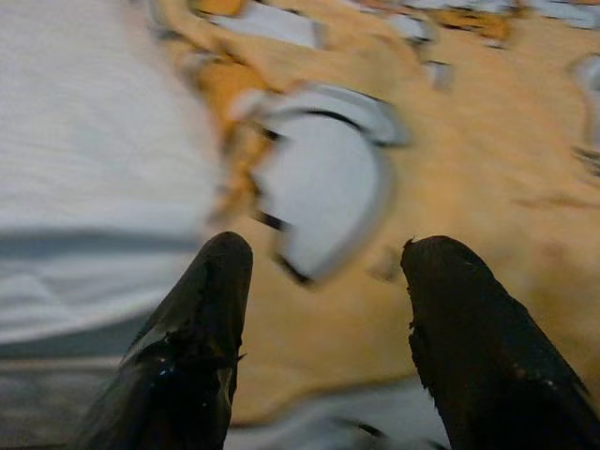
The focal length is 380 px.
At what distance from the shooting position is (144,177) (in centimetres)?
29.1

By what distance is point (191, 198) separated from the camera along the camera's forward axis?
0.904 ft

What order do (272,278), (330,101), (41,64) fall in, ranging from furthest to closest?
(41,64) → (330,101) → (272,278)

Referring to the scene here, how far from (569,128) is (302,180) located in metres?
0.270

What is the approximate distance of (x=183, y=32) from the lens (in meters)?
0.398

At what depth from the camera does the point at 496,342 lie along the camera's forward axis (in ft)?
0.206

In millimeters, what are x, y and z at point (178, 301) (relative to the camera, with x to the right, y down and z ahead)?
(-22, 14, 70)

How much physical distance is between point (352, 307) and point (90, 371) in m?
0.245

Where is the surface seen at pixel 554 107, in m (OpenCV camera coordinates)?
(0.241, -0.109, 0.358)

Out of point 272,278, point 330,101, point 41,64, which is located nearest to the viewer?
point 272,278

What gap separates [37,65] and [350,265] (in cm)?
35.5

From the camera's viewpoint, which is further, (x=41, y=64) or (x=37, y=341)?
(x=41, y=64)

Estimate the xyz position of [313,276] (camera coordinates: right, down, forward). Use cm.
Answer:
(0.8, 3.1, 21.6)

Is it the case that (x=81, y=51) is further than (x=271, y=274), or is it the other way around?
(x=81, y=51)

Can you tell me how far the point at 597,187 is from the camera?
0.293 metres

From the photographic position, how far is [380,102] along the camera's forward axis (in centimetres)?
28.1

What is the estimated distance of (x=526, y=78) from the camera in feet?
1.289

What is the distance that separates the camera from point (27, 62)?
0.358 meters

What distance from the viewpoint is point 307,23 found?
1.351ft

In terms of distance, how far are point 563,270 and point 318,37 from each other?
1.007ft

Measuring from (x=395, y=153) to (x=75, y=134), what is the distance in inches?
10.57

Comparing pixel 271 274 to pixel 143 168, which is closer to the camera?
pixel 271 274

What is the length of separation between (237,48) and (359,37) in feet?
0.414
